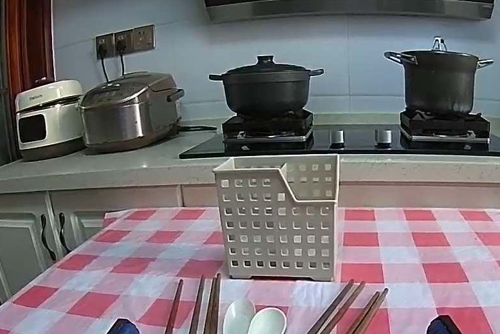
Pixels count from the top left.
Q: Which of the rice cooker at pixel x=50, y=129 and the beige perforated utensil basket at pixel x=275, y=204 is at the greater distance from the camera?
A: rice cooker
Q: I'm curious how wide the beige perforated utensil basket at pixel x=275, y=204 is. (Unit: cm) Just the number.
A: 14
